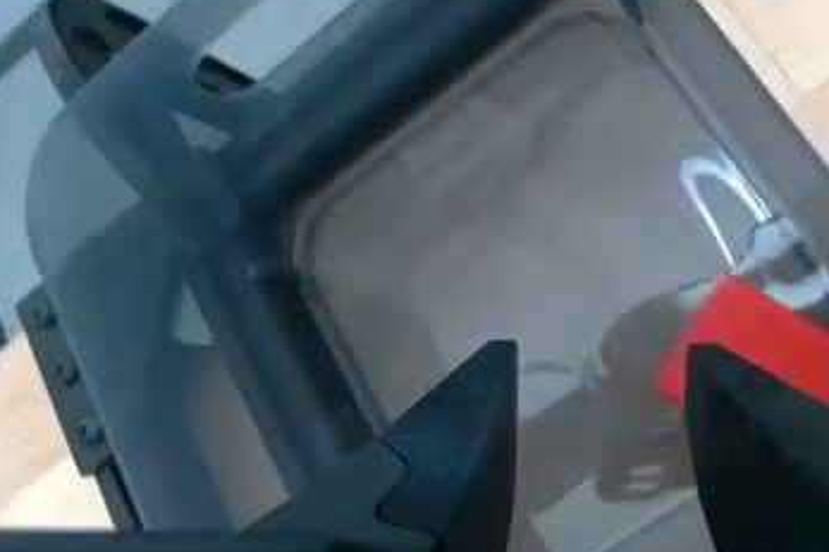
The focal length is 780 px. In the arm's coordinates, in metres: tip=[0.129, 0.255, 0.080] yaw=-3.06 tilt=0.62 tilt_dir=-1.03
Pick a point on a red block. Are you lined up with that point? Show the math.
Red block: pixel (746, 321)
Going straight down, the gripper lands at: (684, 397)
Gap right in the picture: about 0.017 m
Gap up in the picture: about 0.014 m
Picture right, in the arm's axes = (cos(yaw), sin(yaw)) = (cos(-3.06), sin(-3.06)) = (-0.997, -0.082)
Picture up, in the arm's axes = (-sin(yaw), cos(yaw)) = (0.082, -0.997)
Move = gap right * picture right + gap up * picture up = 0.017 * (-0.997, -0.082) + 0.014 * (0.082, -0.997) = (-0.016, -0.015) m
Target = tip + move = (0.129, 0.255) + (-0.016, -0.015) = (0.113, 0.240) m
Distance to move = sqrt((-0.016)^2 + (-0.015)^2) = 0.022 m
Lined up (within 0.02 m)? 0.022 >= 0.02, so no
